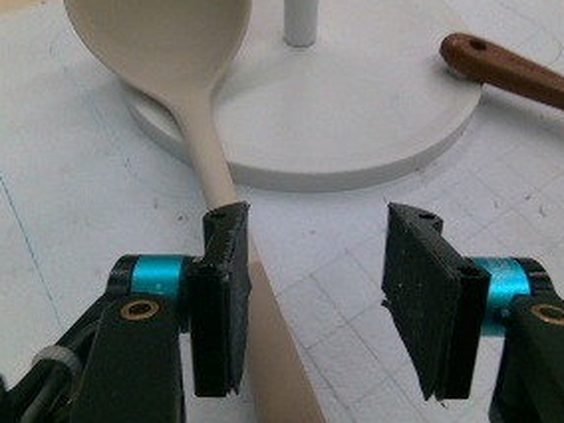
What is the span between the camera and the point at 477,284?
73mm

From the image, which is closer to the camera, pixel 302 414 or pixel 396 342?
pixel 302 414

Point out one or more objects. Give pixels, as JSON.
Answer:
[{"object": "handle", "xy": [253, 279]}]

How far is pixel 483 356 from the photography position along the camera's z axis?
15.7 centimetres

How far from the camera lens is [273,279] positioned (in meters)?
0.173

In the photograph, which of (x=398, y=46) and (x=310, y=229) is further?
(x=398, y=46)

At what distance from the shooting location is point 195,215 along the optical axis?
0.190m

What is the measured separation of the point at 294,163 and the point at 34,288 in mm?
119

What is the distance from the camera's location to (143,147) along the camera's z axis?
0.697 feet

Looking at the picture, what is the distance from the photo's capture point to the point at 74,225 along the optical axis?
18.5 cm

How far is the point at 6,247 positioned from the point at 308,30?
7.28 inches

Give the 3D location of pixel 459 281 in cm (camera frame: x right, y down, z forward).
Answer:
(3.0, 1.2, 7.3)

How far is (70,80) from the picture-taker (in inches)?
9.48

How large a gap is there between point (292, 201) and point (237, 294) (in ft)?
0.383

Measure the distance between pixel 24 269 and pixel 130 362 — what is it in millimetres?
141

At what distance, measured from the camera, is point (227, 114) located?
0.700 feet

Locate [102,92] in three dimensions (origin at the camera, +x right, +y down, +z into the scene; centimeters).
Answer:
(-9.9, -6.5, 23.6)

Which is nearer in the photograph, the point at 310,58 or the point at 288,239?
the point at 288,239
